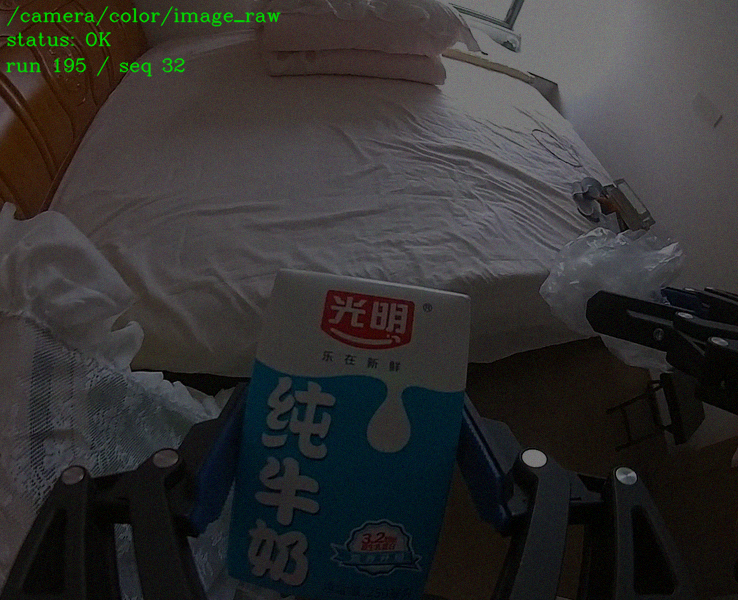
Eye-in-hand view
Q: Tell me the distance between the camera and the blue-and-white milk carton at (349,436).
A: 89 mm
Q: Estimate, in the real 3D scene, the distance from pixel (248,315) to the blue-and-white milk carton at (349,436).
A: 474 mm
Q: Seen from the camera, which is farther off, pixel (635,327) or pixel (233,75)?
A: pixel (233,75)
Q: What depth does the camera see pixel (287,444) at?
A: 88 mm
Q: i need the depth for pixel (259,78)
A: 884 mm
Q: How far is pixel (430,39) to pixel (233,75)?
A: 659 mm
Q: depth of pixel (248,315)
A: 523 mm
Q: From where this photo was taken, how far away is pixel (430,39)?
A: 881 mm
